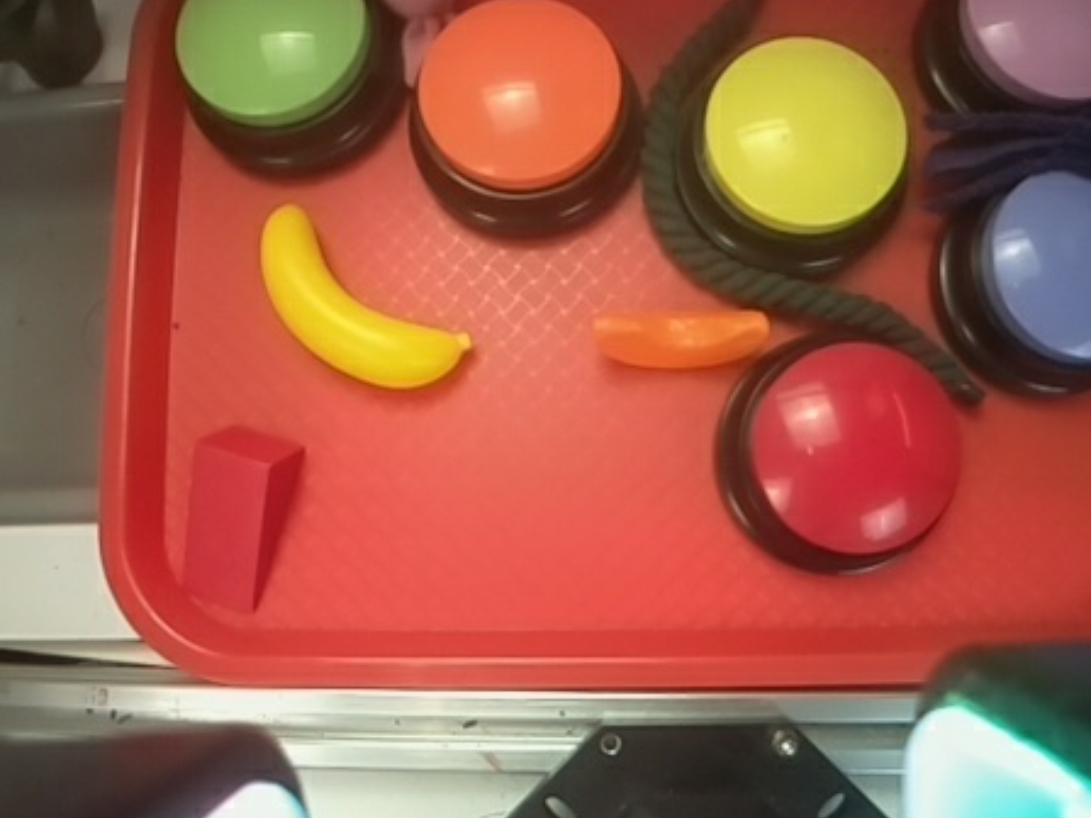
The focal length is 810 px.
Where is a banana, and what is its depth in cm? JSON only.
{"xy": [359, 329], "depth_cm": 27.5}
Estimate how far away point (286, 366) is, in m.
0.29
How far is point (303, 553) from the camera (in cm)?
29.0
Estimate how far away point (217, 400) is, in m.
0.29
